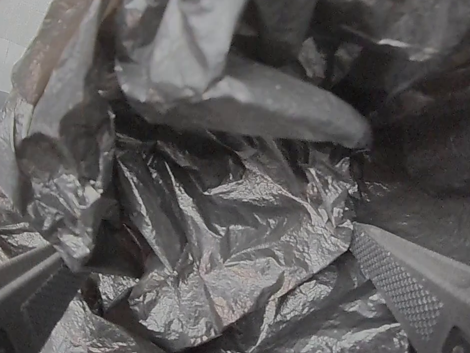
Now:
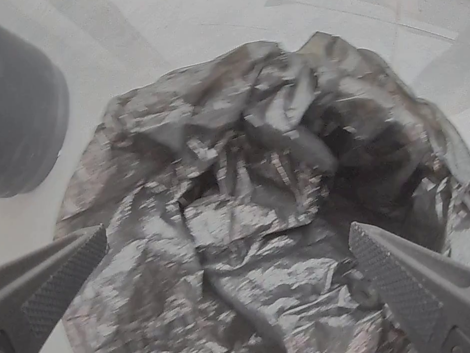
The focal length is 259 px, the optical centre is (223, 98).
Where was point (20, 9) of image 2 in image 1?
out of view
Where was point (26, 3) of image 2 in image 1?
out of view
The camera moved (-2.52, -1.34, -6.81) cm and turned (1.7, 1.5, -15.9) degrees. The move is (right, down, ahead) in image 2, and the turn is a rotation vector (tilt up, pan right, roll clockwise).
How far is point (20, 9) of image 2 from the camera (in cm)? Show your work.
Match in image 1: out of view, so can't triangulate
Depth by eye ≈ 64.4 cm
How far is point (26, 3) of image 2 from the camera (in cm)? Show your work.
Match in image 1: out of view, so can't triangulate
Depth by eye ≈ 64.1 cm
